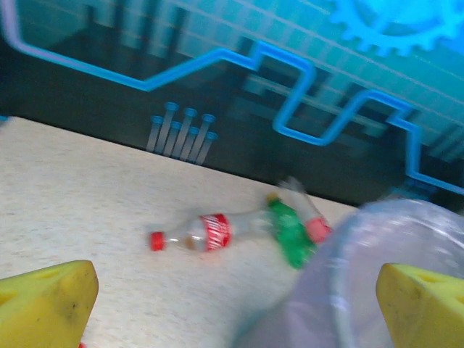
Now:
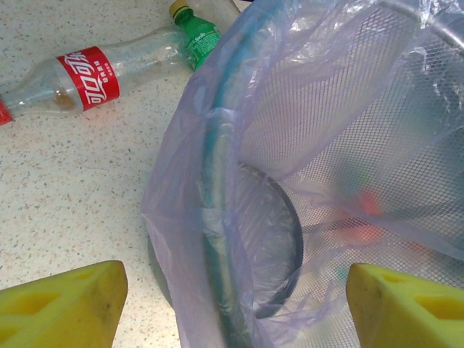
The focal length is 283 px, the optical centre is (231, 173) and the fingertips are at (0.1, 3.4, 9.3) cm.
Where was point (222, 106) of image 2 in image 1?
[337, 257]
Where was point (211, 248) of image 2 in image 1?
[337, 313]
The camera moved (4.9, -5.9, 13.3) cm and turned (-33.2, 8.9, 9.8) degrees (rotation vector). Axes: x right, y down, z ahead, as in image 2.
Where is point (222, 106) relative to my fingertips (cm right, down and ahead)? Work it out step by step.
Same point in image 1: (337, 257)
Lens distortion: small
Without the rotation = (337, 257) rotated by (33.2, -8.9, -9.8) degrees = (288, 73)
Disparity in x = 288 - 222 = 66 px
Pixels from centre = 288 - 231 = 57 px
Depth = (focal length * move right - pixels from centre * move ahead) / disparity = (283 * 4.9 - 57 * 13.3) / 66 = (1386.7 - 758.1) / 66 = 628.6 / 66 = 9.5 cm
Right of the camera = (x - centre x) * depth / focal length = (222 - 231) * 9.5 / 283 = -0.3 cm
Down from the camera = (y - centre y) * depth / focal length = (106 - 173) * 9.5 / 283 = -2.2 cm
Offset = (right, down, depth) - fingertips = (-0.3, -2.2, 9.5) - (0.1, 3.4, 9.3) = (-0.4, -5.6, 0.2) cm
Between the fingers? no
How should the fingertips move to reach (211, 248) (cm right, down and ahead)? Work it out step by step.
Same point in image 1: (337, 313)
Lens distortion: small
Without the rotation = (337, 313) rotated by (33.2, -8.9, -9.8) degrees = (288, 124)
Disparity in y = 124 - 248 = -124 px
Pixels from centre = 124 - 173 = -49 px
Depth = (focal length * move down - pixels from centre * move ahead) / disparity = (283 * (-5.9) - (-49) * 13.3) / (-124) = (-1669.7 - (-651.7)) / (-124) = -1018 / (-124) = 8.2 cm
Right of the camera = (x - centre x) * depth / focal length = (211 - 231) * 8.2 / 283 = -0.6 cm
Down from the camera = (y - centre y) * depth / focal length = (248 - 173) * 8.2 / 283 = 2.2 cm
Offset = (right, down, depth) - fingertips = (-0.6, 2.2, 8.2) - (0.1, 3.4, 9.3) = (-0.7, -1.2, -1.1) cm
Between the fingers? maybe
